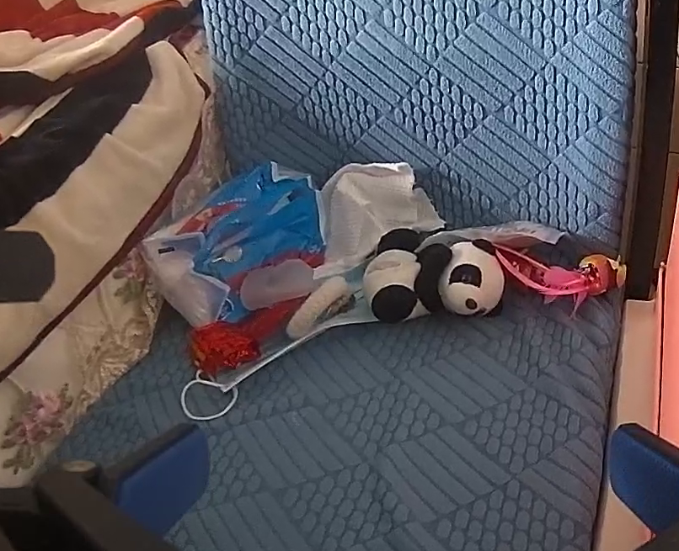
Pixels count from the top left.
- the white crumpled cloth seen at (373, 211) vs the red foil packet seen at (222, 345) depth delta: 8.0 centimetres
- the blue plastic bag seen at (238, 239) vs the spot at pixel (11, 405) depth delta: 13.0 centimetres
- the pink ribbon trinket seen at (559, 273) vs the spot at pixel (502, 540) depth delta: 12.6 centimetres
- the spot at pixel (165, 117) vs the spot at pixel (517, 71) depth delta: 8.1 centimetres
- the spot at pixel (677, 469) vs the small plush panda seen at (438, 283) closest: the spot at pixel (677, 469)
- estimated depth of the spot at pixel (326, 7): 46.3 centimetres
- distance from camera to the spot at pixel (423, 109): 48.0 centimetres
- direct distance the pink ribbon trinket seen at (559, 273)–the blue plastic bag seen at (238, 239): 25.6 centimetres
